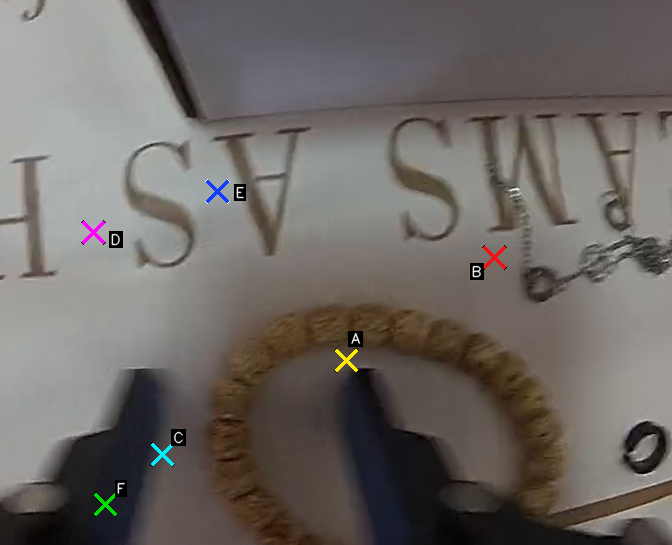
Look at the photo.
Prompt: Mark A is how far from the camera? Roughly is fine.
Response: 13 cm

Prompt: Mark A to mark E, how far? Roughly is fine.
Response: 5 cm

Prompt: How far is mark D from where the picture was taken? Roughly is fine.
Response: 13 cm

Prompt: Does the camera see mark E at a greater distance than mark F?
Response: Yes

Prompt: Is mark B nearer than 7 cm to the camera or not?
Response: No

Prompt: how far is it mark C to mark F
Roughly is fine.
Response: 5 cm

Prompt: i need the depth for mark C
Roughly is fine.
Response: 13 cm

